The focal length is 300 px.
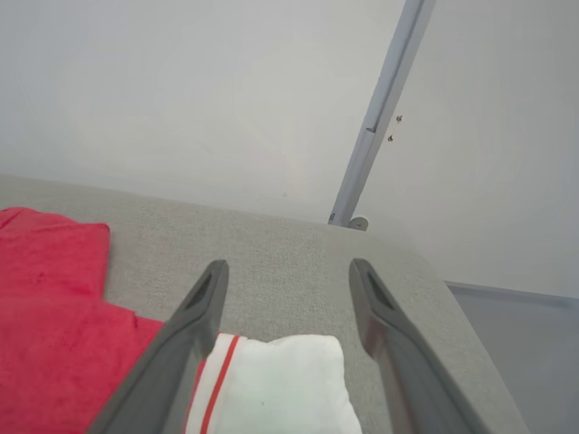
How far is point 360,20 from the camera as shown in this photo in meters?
0.40

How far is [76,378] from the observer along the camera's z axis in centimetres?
17.8

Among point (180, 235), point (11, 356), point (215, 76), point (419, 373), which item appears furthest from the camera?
point (215, 76)

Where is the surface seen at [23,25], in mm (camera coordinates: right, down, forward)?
(-353, -255, 364)

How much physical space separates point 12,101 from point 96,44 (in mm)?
169

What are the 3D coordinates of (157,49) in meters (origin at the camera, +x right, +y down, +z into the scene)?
(-0.183, -0.232, 0.398)

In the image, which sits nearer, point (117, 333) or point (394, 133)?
point (117, 333)

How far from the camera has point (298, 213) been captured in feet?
1.93

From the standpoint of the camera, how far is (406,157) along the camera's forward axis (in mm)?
577

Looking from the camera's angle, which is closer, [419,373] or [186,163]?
[419,373]

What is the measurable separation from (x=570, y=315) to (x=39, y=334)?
1337mm

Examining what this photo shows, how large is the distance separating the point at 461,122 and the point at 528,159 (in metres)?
0.20

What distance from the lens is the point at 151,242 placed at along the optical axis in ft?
1.00

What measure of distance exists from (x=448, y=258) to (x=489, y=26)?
51.8 cm

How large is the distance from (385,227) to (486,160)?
238 mm

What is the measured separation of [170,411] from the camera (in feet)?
0.20

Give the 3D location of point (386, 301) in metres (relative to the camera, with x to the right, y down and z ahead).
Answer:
(0.028, 0.024, 0.086)

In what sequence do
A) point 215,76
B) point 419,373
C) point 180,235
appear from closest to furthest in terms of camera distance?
point 419,373 → point 180,235 → point 215,76

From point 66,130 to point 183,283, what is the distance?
0.37 meters

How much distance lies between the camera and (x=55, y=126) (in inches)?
17.57

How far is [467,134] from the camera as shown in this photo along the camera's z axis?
1.843 ft

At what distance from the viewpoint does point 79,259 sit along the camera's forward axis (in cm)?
25.0

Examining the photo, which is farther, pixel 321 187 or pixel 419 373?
pixel 321 187
